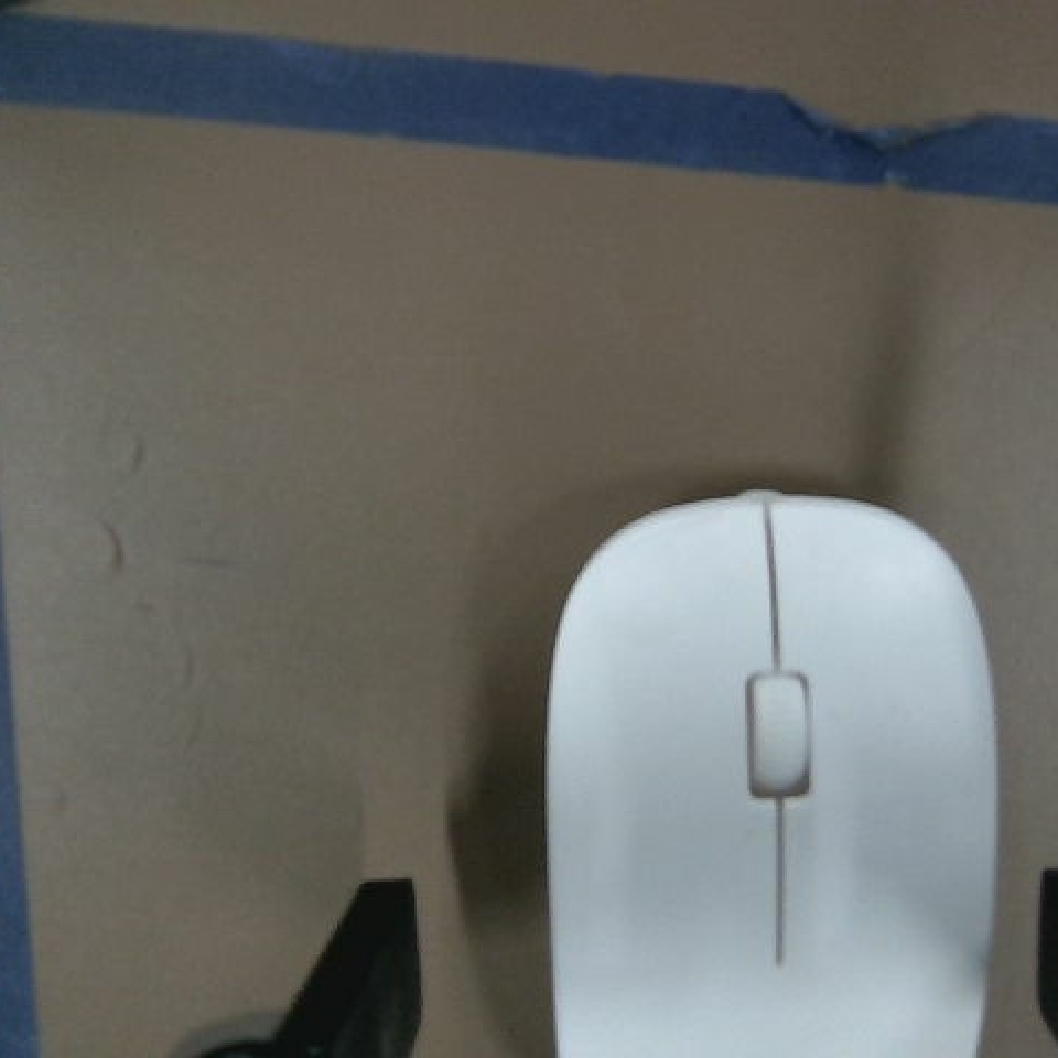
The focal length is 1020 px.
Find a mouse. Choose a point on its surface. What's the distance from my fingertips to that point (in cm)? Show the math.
Where the fingertips would meet: at (722, 900), depth ≈ 16.0 cm
Mouse: at (770, 770), depth ≈ 12.8 cm
Ahead = object depth - fingertip depth = 12.8 - 16.0 = -3.2 cm
Right of the fingertips ≈ 0.4 cm
Down from the fingertips ≈ -2.8 cm
Distance = √(ahead² + right² + down²) = √((-3.2)² + 0.4² + (-2.8)²) = 4.3 cm
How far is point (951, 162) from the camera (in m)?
0.133
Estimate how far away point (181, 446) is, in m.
0.135
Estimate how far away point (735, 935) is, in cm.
13.3
